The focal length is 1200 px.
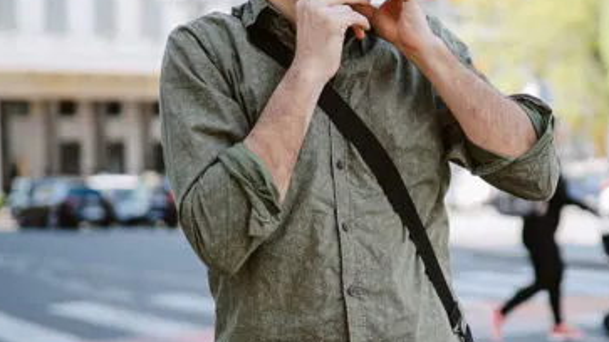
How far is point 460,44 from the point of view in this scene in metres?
2.18

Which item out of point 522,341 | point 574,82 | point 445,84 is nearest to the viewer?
point 445,84

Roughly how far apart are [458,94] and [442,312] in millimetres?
402

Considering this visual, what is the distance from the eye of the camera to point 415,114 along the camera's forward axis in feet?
6.76

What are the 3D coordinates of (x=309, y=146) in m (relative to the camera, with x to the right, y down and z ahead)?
(0.01, -0.04, 1.98)

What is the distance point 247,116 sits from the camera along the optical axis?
79.2 inches

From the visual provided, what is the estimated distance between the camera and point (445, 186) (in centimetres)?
217

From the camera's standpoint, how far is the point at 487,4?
112 ft

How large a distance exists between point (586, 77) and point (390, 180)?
31379mm

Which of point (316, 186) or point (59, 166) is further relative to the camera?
point (59, 166)

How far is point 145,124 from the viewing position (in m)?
61.7

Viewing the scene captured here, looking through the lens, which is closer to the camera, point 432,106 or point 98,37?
point 432,106

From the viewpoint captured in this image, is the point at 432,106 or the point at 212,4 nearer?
the point at 432,106

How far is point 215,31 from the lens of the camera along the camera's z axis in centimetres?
206

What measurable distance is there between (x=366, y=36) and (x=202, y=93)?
12.3 inches

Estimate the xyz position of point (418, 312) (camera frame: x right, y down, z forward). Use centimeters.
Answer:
(19, 24, 202)

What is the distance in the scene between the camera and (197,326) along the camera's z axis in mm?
12464

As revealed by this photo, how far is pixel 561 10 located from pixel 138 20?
93.9 feet

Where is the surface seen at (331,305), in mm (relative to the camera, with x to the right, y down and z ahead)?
(44, 220, 1964)

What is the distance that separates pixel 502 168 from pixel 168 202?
36.4m

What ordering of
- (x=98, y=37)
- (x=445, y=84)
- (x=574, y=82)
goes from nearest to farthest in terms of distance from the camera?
(x=445, y=84) → (x=574, y=82) → (x=98, y=37)

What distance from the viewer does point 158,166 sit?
6284 cm

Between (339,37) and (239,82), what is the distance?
239 mm
